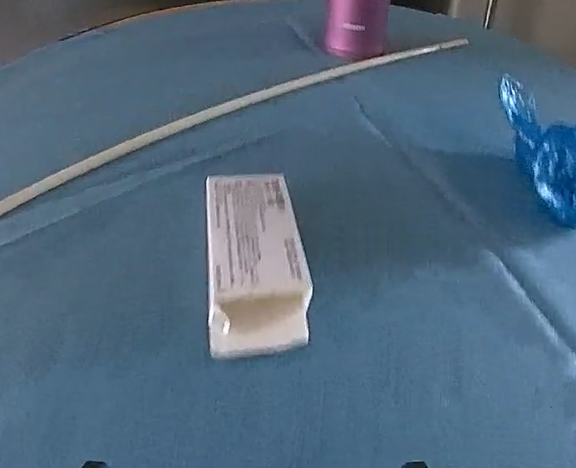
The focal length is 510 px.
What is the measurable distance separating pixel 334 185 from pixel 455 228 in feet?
0.254

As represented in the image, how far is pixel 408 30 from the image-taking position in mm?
590

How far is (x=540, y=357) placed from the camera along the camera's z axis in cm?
22.4

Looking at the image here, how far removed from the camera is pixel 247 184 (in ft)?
0.936

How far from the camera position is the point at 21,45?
0.655 meters

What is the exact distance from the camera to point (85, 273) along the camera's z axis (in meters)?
0.248

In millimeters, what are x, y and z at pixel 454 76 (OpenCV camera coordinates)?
(167, -164, 485)

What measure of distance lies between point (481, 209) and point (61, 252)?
25.4cm

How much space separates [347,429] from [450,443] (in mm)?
44

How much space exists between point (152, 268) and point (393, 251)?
127mm

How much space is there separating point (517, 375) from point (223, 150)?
0.228m

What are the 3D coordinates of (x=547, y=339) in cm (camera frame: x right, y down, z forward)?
(13.3, 4.8, 23.3)

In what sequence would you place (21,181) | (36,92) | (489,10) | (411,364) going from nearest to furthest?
(411,364), (21,181), (36,92), (489,10)

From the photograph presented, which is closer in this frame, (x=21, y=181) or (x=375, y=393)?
(x=375, y=393)

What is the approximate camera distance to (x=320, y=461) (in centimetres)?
17.9

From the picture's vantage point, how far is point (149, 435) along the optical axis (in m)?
0.182

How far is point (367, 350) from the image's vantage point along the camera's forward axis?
22.1 cm

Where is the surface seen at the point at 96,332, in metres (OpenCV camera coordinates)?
(-0.088, 0.044, 0.220)

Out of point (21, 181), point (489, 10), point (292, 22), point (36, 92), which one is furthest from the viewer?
point (489, 10)

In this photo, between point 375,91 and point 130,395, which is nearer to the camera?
point 130,395

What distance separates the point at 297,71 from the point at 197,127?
0.452 ft

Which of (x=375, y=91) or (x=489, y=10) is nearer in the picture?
(x=375, y=91)

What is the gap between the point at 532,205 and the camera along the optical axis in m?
0.322
